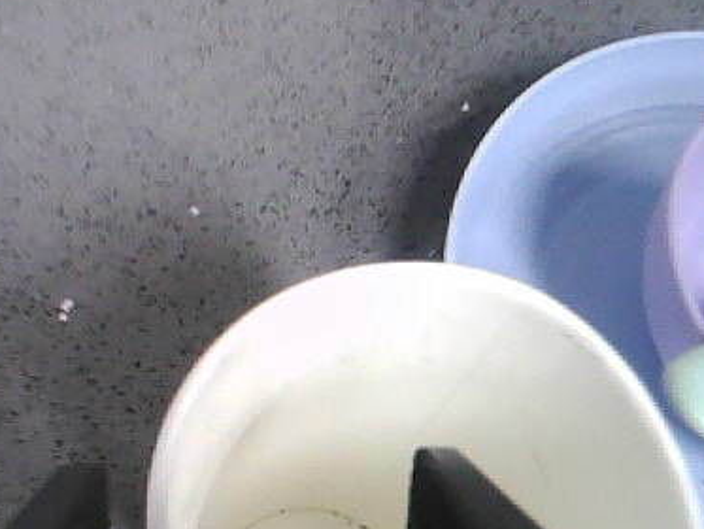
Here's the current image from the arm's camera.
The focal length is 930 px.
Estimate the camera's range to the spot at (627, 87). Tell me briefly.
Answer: About 33.8 cm from the camera.
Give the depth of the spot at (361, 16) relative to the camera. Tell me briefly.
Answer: The camera is 35.9 cm from the spot at (361, 16).
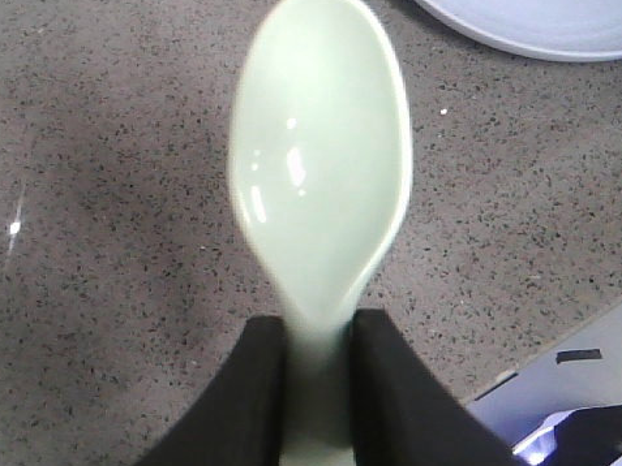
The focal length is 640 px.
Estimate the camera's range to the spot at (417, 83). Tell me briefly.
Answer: About 33.3 cm from the camera.
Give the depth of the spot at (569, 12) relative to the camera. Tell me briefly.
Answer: The camera is 33.7 cm from the spot at (569, 12).
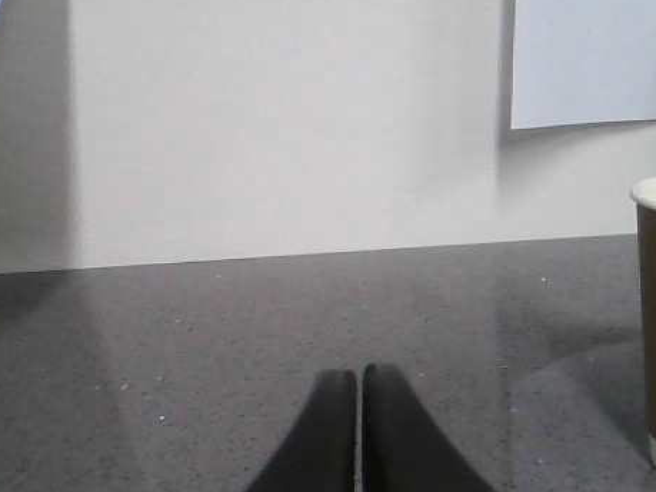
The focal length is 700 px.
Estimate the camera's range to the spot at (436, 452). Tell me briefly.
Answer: About 8.7 cm from the camera.
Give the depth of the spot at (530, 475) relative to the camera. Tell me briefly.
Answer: The camera is 32.4 cm from the spot at (530, 475).
